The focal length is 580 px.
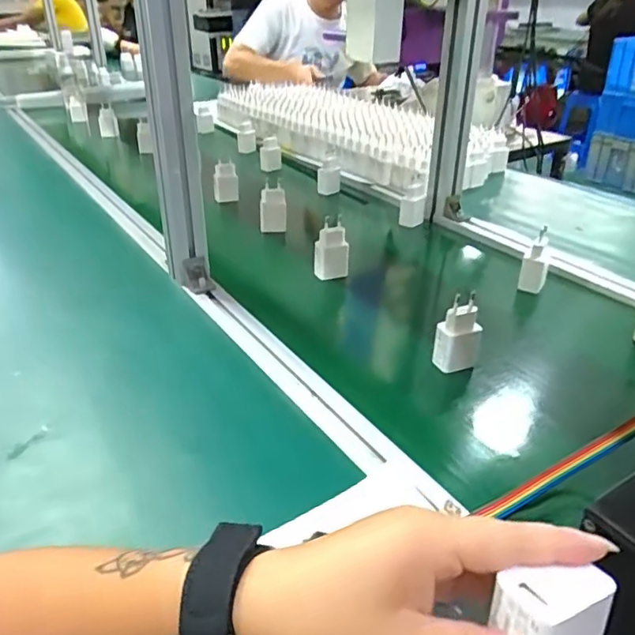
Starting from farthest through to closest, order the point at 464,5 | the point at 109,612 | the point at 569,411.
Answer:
the point at 464,5 > the point at 569,411 > the point at 109,612

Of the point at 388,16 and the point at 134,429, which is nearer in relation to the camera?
the point at 134,429

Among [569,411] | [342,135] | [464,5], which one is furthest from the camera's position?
[342,135]

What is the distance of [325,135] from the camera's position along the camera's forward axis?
1190mm

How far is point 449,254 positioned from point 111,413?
0.620 meters

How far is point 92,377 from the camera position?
1.825ft

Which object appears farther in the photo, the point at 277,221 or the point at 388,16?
the point at 388,16

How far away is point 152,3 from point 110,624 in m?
0.514

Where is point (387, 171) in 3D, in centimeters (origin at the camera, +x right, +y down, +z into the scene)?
(12.8, -26.6, 105.9)

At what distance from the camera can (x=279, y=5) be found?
1.807 m

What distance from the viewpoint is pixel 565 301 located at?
69.9 centimetres

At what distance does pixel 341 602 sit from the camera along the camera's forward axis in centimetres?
20.9

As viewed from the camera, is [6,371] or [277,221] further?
[277,221]

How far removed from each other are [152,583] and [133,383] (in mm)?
324

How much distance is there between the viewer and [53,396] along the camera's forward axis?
1.737 feet

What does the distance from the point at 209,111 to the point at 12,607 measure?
1.391 meters

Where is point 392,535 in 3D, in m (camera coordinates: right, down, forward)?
(0.028, 0.082, 0.217)

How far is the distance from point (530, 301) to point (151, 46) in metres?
0.523

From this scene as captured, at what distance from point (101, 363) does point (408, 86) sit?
4.291ft

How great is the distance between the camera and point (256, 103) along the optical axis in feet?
4.655

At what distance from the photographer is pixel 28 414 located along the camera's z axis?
1.651 ft

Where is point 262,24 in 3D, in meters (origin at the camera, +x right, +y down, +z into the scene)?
(-0.176, -0.936, 1.853)

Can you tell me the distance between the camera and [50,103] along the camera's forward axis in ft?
5.731
